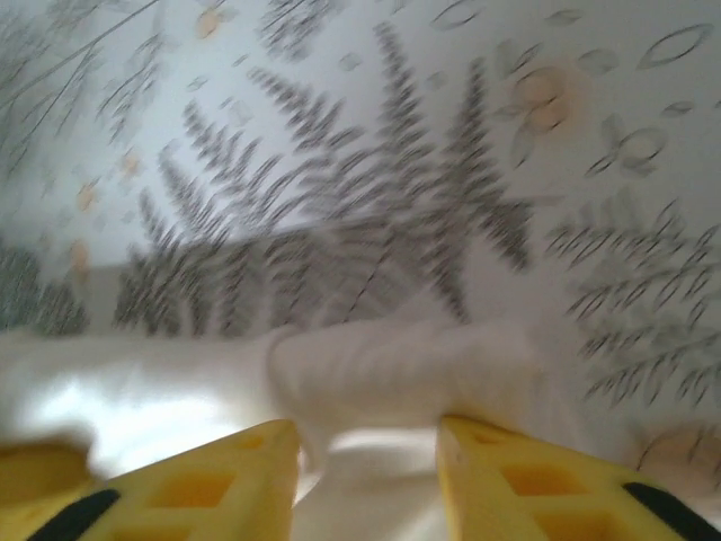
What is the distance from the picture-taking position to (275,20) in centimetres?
12.7

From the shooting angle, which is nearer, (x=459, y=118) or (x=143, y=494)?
(x=143, y=494)

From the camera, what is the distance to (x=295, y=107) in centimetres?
12.6

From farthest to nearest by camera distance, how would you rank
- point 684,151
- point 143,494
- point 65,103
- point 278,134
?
point 65,103 > point 278,134 > point 684,151 > point 143,494

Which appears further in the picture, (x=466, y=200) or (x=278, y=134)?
(x=278, y=134)

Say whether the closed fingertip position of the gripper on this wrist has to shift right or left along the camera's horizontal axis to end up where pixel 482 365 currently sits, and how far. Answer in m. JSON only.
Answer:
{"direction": "right", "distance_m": 0.026}

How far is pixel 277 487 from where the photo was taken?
76 millimetres

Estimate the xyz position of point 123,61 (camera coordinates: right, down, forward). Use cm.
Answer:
(-8.9, -7.7, 16.1)

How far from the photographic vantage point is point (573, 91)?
0.092 m

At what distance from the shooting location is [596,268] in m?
0.092

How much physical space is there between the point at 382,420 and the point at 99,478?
129 mm

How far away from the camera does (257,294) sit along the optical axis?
0.136 metres

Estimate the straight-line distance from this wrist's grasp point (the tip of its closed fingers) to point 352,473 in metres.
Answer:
0.031

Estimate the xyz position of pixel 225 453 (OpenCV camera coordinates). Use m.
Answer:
(-0.024, 0.031, 0.074)

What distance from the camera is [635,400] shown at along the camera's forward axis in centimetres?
8.9

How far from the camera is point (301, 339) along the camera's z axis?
4.92 inches

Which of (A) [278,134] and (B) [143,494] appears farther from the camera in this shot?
(A) [278,134]

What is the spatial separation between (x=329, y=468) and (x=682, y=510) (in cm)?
8.3

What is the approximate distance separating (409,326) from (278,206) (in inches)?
2.07

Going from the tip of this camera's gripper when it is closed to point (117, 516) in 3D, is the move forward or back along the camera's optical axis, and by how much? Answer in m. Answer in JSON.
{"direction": "back", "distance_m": 0.036}

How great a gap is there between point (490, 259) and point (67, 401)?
16.1 cm

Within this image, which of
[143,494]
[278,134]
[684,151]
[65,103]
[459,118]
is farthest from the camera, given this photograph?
[65,103]

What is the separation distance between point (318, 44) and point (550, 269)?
8.6 centimetres

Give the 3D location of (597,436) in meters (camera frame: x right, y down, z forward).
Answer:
(0.050, 0.036, 0.093)

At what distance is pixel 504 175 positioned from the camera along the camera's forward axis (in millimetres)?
99

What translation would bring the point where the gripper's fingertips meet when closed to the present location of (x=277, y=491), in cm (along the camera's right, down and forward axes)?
(-1.6, 0.3, -1.7)

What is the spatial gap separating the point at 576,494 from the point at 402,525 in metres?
0.063
